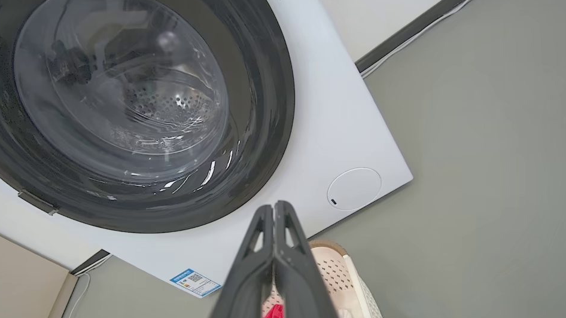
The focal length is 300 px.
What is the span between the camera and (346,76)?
44.2 centimetres

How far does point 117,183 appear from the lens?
48.6 cm

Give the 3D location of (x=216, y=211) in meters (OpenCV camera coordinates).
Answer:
(-0.121, 0.097, 0.528)

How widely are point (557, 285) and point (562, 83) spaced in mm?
401

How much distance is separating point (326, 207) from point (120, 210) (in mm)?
387

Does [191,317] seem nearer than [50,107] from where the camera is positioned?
No

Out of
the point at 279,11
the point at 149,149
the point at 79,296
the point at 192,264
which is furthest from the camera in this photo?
the point at 79,296

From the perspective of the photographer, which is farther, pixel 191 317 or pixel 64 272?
pixel 64 272

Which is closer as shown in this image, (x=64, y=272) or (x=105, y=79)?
(x=105, y=79)

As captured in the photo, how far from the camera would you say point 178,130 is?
48.3 centimetres

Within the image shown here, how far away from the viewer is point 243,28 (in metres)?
0.37

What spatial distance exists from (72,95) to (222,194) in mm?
279

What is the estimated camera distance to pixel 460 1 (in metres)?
0.89

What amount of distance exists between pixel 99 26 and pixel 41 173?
25.1 centimetres

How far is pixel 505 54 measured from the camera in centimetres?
68.5

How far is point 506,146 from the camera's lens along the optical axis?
547 mm

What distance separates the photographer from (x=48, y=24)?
0.35m

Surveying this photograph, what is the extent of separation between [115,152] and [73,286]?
1255 mm

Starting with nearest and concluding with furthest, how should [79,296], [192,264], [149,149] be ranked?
[149,149] → [192,264] → [79,296]

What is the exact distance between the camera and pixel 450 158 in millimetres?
601

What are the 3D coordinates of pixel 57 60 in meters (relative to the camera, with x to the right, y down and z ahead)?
(-0.312, -0.137, 0.384)

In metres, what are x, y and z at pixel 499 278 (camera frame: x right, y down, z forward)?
(0.312, 0.173, 0.424)

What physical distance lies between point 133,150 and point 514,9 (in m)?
0.96
